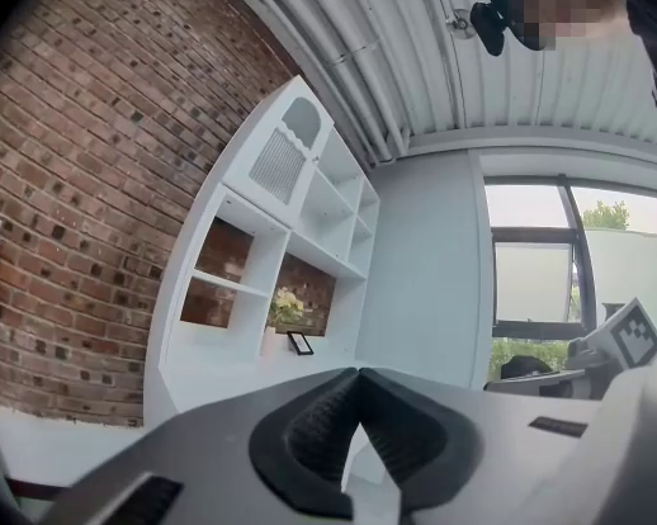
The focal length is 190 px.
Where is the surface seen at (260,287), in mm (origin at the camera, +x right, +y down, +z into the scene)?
(-241, 86, 667)

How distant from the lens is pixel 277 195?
638 mm

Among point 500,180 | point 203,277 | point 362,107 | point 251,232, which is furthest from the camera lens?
point 500,180

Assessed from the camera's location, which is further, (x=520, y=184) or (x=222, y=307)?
(x=520, y=184)

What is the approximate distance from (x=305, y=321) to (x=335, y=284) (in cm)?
38.8

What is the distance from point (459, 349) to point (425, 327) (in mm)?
268

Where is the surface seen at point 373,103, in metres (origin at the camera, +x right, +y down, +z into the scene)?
(0.364, -1.462, 1.433)

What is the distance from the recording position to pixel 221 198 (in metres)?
0.494

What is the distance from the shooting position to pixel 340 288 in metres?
1.300

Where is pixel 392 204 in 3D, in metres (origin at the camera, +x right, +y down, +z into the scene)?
(0.576, -0.536, 1.651)

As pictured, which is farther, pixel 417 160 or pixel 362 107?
pixel 417 160

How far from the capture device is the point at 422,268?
4.262ft

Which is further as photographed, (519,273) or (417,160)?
(417,160)

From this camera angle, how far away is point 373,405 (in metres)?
0.086

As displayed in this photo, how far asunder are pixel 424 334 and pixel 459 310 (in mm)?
291

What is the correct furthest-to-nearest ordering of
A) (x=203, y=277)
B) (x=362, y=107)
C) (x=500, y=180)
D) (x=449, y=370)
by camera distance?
(x=500, y=180), (x=362, y=107), (x=449, y=370), (x=203, y=277)

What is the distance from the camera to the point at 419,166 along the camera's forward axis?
1.652 meters

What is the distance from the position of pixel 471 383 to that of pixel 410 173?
1849 mm

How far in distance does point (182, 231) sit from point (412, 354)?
139.0 cm

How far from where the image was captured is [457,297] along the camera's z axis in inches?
43.28

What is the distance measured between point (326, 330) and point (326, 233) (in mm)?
638

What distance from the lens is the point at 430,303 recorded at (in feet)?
3.876

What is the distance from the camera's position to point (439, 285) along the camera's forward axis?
1190 mm
